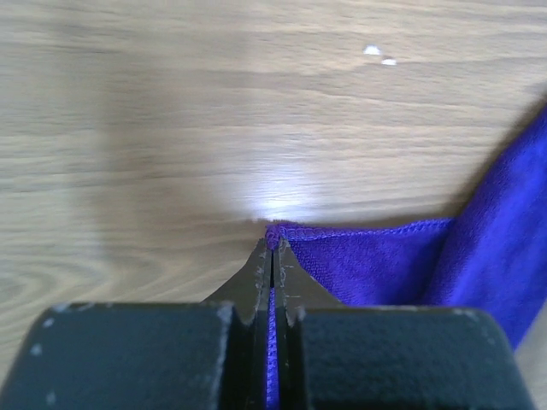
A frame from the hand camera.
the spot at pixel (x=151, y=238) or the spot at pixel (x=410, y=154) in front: spot at pixel (x=151, y=238)
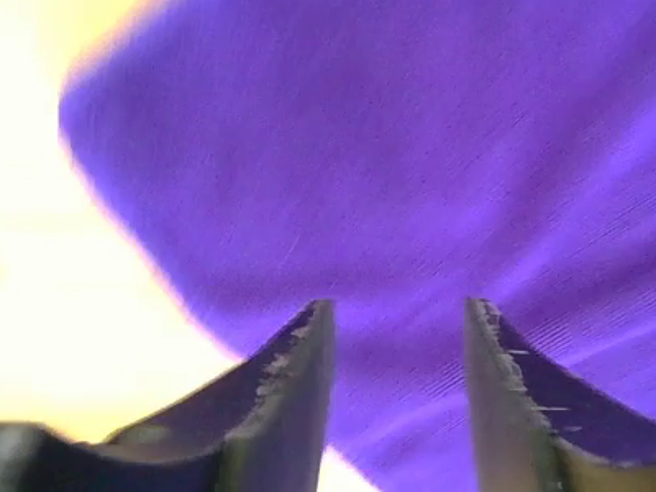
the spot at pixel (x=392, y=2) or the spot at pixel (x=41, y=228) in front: spot at pixel (x=392, y=2)
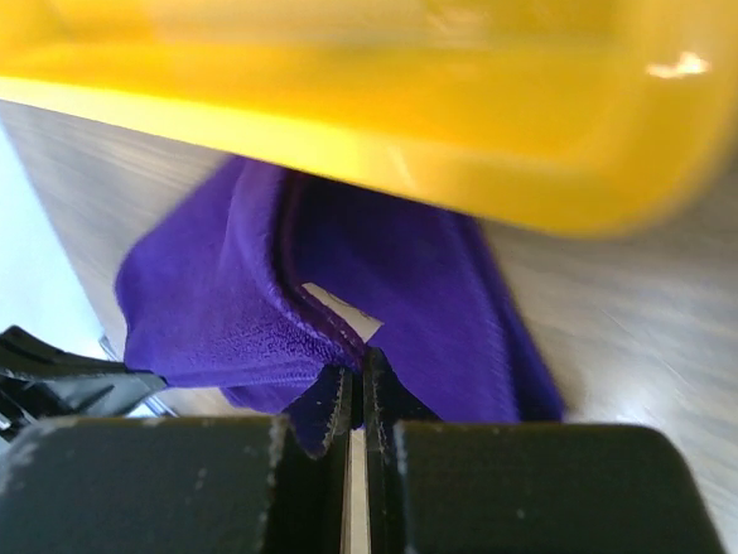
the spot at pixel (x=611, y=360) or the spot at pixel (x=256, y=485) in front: spot at pixel (x=256, y=485)
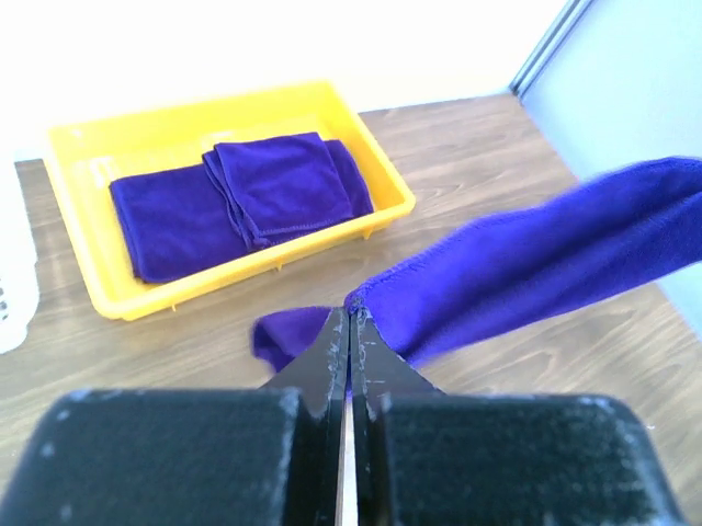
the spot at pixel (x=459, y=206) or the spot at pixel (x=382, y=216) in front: spot at pixel (x=382, y=216)
